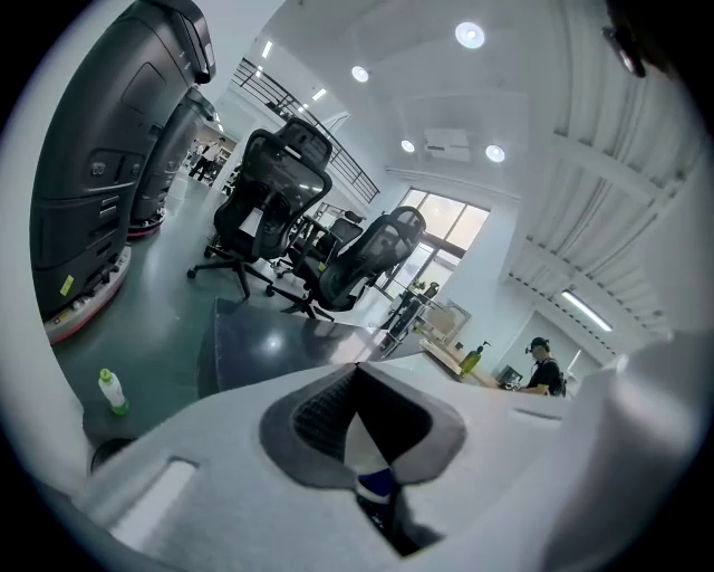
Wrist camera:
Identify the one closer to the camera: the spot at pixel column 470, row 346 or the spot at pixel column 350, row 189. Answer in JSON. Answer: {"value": "spot at pixel column 470, row 346"}
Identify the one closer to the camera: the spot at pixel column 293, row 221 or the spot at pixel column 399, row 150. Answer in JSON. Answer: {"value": "spot at pixel column 293, row 221"}
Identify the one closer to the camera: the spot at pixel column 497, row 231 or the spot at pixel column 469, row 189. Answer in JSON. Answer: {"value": "spot at pixel column 497, row 231"}
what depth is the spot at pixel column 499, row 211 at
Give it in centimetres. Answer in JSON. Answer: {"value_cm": 388}
